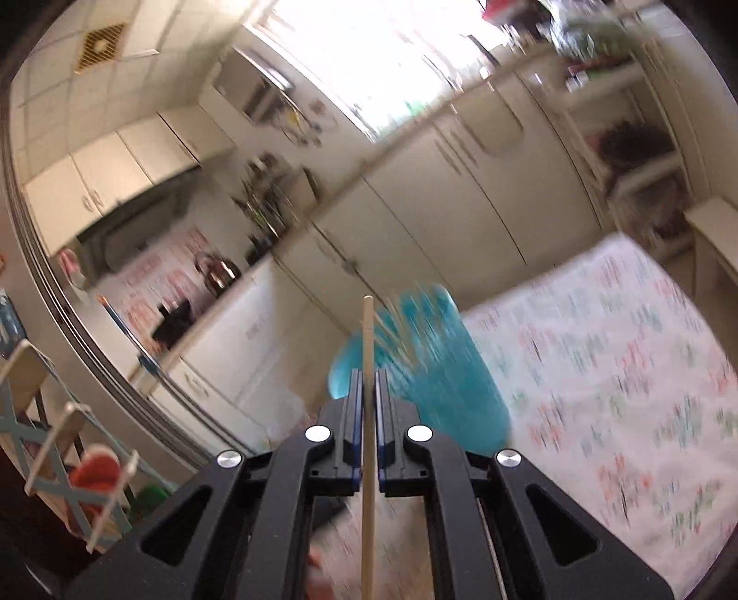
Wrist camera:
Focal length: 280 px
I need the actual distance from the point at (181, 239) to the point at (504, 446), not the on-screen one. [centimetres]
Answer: About 211.8 centimetres
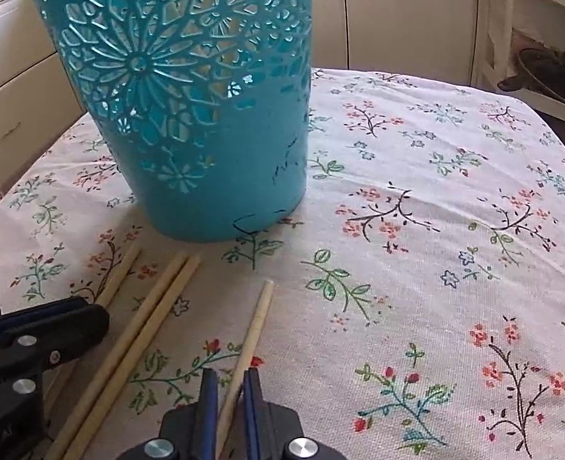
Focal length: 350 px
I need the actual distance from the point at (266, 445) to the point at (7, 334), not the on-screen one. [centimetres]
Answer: About 9.6 centimetres
